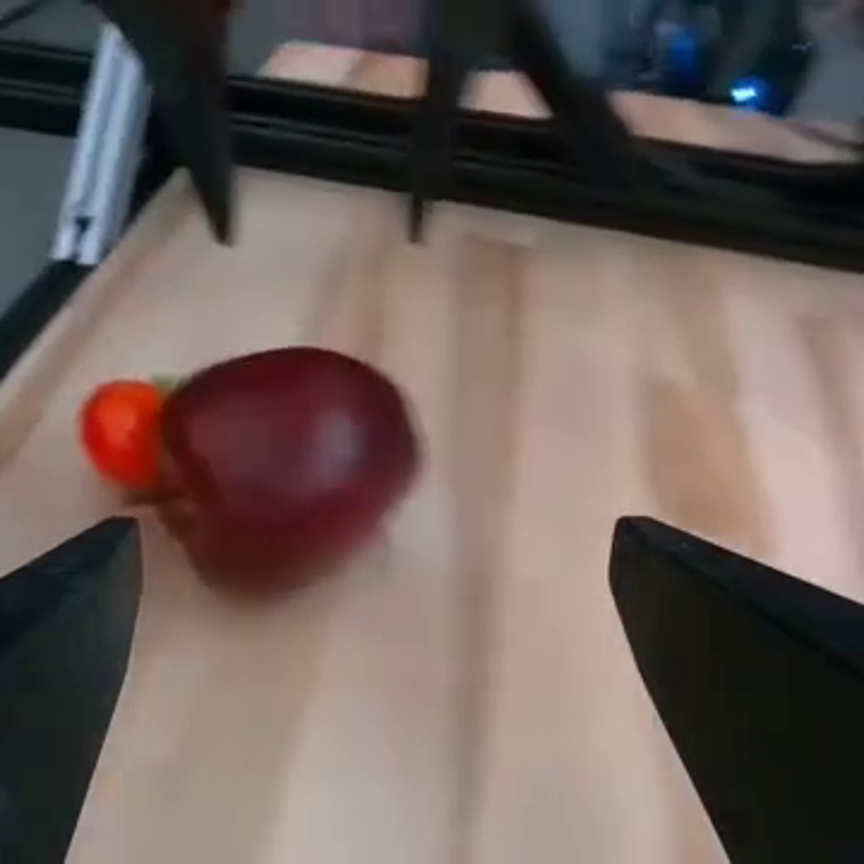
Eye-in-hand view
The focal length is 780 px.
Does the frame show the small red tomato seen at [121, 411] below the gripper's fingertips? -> No.
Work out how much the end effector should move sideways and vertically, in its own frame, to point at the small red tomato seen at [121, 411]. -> Left: 72 mm / down: 23 mm.
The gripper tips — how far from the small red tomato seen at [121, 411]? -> 149 mm.
